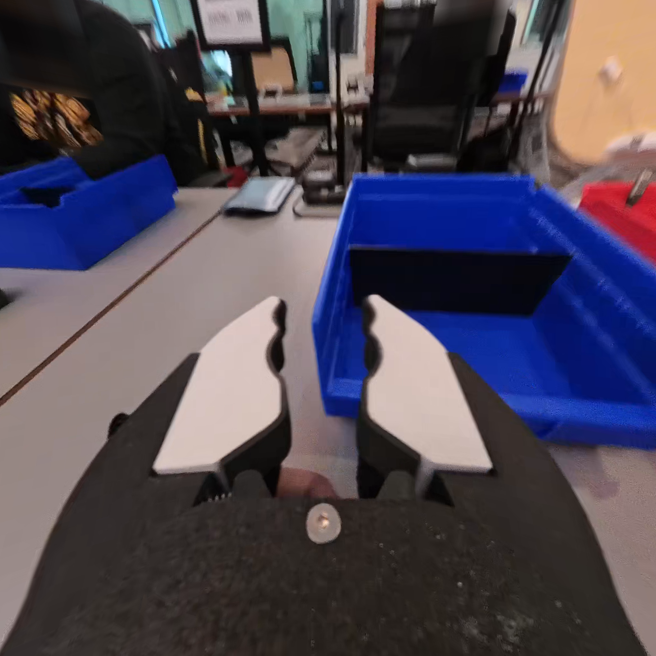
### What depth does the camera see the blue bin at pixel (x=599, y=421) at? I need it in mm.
163mm

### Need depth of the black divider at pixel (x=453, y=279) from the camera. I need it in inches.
11.0in

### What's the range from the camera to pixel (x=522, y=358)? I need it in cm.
26.4cm

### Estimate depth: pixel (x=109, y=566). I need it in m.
0.048m

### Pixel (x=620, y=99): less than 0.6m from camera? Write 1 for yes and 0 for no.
1

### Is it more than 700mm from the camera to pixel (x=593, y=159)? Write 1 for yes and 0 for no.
0

